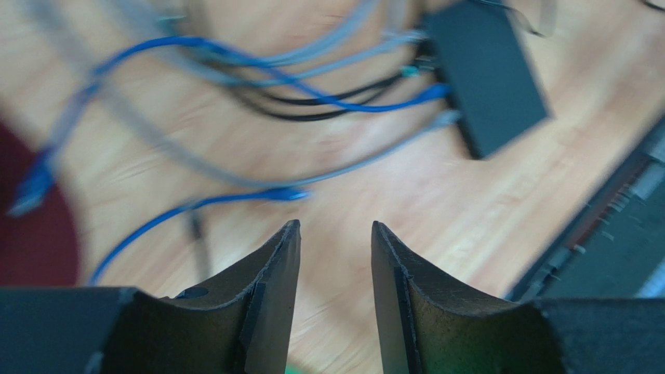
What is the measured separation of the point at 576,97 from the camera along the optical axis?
0.406 metres

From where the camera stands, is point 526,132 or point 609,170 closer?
point 526,132

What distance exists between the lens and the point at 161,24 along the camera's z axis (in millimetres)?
304

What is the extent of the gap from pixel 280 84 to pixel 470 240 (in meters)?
0.271

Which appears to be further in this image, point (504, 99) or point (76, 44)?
point (504, 99)

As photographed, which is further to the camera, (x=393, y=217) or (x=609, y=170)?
(x=609, y=170)

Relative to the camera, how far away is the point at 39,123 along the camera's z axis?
11.42 inches

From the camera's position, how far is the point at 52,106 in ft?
0.955

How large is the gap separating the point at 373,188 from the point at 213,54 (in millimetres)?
205

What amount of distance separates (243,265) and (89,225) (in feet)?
0.953

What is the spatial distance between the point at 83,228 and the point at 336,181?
238 mm

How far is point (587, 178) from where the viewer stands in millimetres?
417

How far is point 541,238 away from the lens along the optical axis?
408 mm

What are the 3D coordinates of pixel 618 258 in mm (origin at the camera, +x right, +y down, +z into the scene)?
(362, 88, 429)

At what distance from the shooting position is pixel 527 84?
1.182 ft

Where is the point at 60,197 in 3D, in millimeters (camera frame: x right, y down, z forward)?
(-246, 7, 296)

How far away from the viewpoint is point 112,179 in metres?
0.305

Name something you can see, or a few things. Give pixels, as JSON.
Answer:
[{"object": "blue cable", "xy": [182, 209]}]
